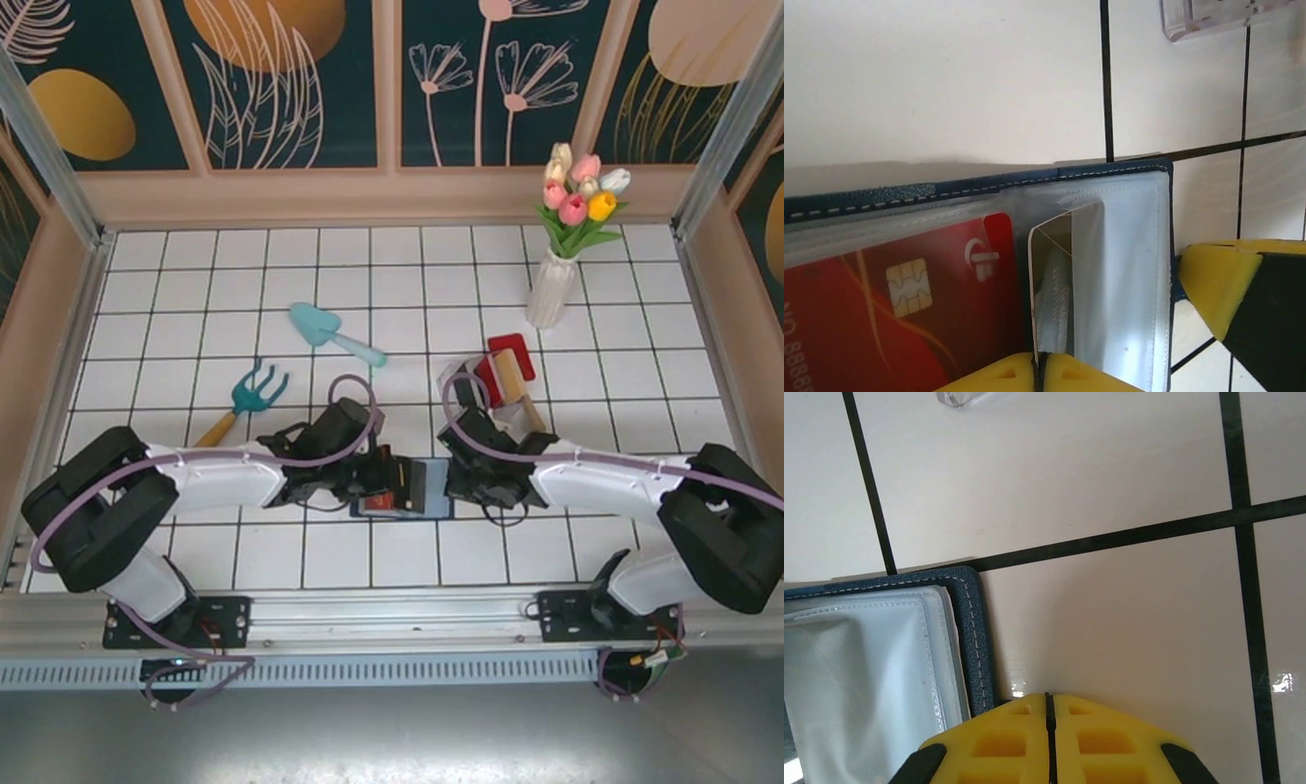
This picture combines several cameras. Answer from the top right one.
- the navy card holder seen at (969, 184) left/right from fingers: 2 centimeters to the left.
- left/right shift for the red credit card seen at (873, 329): 4 centimeters to the left.
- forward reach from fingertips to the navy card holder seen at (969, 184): 2 centimeters.
